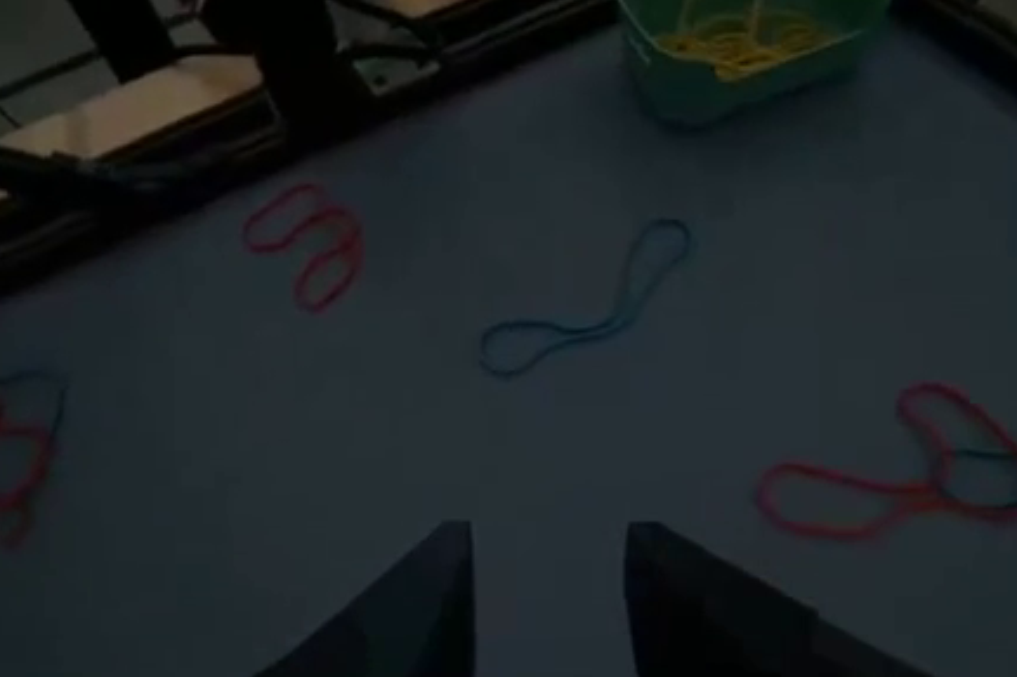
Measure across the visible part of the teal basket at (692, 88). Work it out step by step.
Actual span ≈ 13.9 cm
Edge pixels: (628, 60), (857, 60)
Span in pixels = 857 − 628 = 229 px
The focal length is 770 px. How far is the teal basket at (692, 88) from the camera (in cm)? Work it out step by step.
Distance = focal length × actual span / span in pixels = 770 × 13.9 / 229 = 46.7 cm
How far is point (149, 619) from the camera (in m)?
0.36
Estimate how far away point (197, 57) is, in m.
0.60
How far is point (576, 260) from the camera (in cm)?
43.0
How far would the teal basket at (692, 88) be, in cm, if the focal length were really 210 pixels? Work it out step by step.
Distance = focal length × actual span / span in pixels = 210 × 13.9 / 229 = 12.7 cm
